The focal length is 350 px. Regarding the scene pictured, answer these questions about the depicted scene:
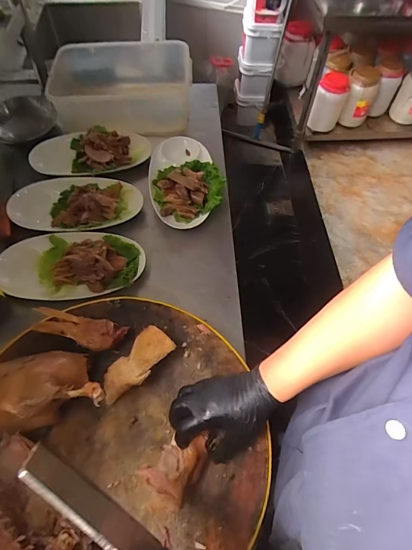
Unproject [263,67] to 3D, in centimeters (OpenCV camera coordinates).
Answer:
(32.9, -119.0, 201.8)

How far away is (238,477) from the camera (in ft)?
1.67

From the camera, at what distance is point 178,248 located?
2.568ft

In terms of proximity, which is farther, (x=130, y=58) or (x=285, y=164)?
(x=285, y=164)

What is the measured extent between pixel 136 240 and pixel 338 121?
70.60 inches

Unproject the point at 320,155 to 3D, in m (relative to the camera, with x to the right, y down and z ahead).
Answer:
(0.713, -0.746, 2.190)

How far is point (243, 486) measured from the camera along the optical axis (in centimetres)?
50.4

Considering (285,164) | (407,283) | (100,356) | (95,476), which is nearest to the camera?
(407,283)

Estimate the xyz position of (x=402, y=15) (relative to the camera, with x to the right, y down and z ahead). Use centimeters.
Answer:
(86.3, -113.5, 153.7)

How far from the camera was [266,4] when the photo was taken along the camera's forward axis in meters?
1.68

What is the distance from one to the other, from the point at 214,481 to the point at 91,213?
59.6 centimetres

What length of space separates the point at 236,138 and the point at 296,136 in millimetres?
364

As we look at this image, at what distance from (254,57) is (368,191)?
3.300 feet

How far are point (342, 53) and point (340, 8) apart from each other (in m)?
0.49

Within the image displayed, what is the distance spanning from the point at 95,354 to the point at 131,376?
0.09m

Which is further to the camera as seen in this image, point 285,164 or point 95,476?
point 285,164

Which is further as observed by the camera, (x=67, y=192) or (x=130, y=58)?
(x=130, y=58)

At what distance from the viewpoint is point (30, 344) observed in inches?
25.62

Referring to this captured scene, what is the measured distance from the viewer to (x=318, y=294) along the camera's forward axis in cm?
167.2

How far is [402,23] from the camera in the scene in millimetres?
1567

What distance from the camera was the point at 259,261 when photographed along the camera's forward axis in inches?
70.71

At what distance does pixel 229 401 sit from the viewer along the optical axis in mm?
467

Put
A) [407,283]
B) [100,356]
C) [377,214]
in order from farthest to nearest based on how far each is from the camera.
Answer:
[377,214] → [100,356] → [407,283]
